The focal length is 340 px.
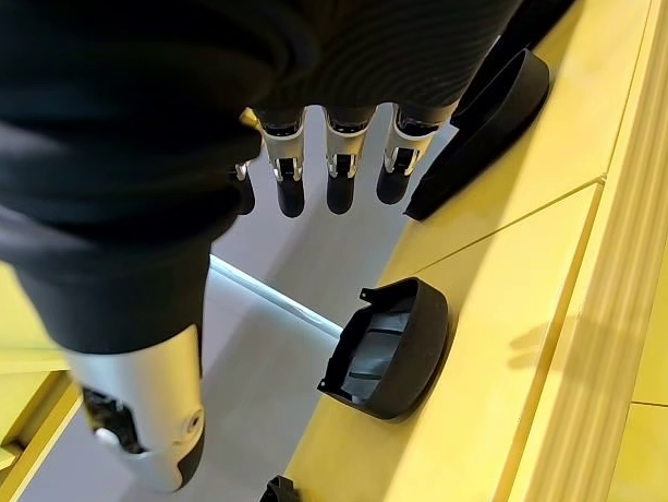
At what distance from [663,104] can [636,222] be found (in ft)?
0.33

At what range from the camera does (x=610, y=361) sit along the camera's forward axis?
0.614 feet

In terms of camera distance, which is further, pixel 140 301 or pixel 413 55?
pixel 413 55

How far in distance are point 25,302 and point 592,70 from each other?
62.2cm

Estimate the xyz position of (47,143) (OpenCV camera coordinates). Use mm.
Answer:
(-36, -14, 43)

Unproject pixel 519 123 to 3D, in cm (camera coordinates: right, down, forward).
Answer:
(20.1, -13.7, 39.0)

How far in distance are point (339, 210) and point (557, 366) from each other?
0.14 meters

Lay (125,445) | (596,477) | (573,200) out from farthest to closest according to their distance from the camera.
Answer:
(573,200) > (596,477) > (125,445)

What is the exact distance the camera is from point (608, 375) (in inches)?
7.26

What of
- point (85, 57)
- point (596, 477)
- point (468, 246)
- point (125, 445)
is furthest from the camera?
point (468, 246)

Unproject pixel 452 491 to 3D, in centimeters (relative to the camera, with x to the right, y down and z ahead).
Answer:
(7.0, 14.3, 20.1)

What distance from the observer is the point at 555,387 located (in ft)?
0.59

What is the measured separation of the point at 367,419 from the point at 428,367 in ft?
0.42

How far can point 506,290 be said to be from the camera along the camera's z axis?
0.852 ft

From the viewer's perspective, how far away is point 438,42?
73 mm

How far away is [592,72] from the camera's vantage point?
0.33m

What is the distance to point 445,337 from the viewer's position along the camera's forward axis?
28.1 cm

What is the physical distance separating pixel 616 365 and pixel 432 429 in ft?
0.41

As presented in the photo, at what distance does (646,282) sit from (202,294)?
25.0cm

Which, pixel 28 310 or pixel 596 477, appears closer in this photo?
pixel 596 477

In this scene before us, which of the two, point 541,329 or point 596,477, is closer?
point 596,477

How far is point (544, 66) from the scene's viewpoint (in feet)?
1.31

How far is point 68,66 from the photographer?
4.0cm
